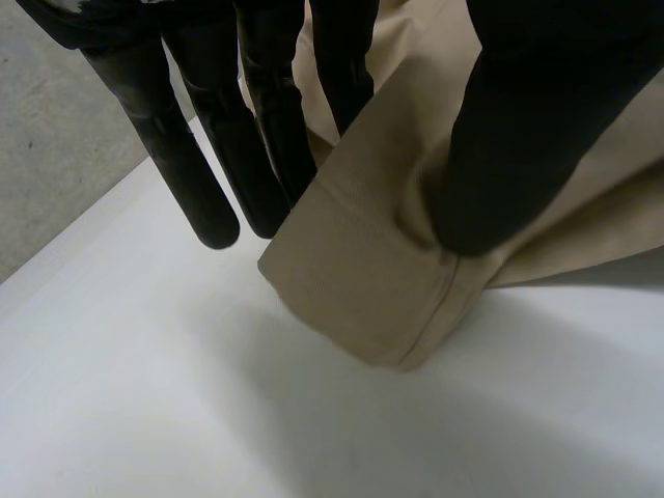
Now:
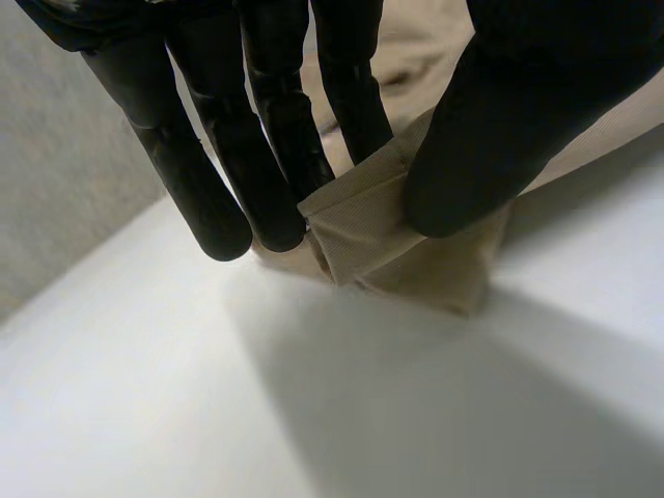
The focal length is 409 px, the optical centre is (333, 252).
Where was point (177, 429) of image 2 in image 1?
[163, 436]
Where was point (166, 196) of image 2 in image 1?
[86, 213]
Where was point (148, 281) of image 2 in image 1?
[87, 300]
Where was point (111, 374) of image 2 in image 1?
[65, 401]
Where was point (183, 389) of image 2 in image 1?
[159, 397]
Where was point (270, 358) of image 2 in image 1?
[251, 347]
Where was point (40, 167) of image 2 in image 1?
out of view
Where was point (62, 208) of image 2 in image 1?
out of view
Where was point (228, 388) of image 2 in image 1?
[212, 384]
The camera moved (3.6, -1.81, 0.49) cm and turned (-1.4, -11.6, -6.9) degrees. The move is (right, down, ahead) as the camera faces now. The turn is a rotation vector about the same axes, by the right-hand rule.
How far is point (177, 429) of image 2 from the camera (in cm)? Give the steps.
In image 1: (163, 436)
Lens distortion: small
Corrected for the turn = (163, 436) rotated by (1.4, 11.6, 6.9) degrees = (236, 398)
Shift in x = 236 − 177 = 59 px
Pixels from centre = 236 − 333 = -97 px
Depth = (focal length × move right − pixels from centre × move ahead) ÷ shift = (409 × 3.6 − (-97) × 0.49) ÷ 59 = (1472.4 − (-47.53)) ÷ 59 = 1519.93 ÷ 59 = 25.8 cm
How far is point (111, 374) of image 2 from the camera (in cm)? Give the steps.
In image 1: (65, 401)
Lens distortion: small
Corrected for the turn = (65, 401) rotated by (1.4, 11.6, 6.9) degrees = (159, 350)
Shift in x = 159 − 111 = 48 px
Pixels from centre = 159 − 333 = -174 px
Depth = (focal length × move right − pixels from centre × move ahead) ÷ shift = (409 × 3.6 − (-174) × 0.49) ÷ 48 = (1472.4 − (-85.26)) ÷ 48 = 1557.66 ÷ 48 = 32.5 cm
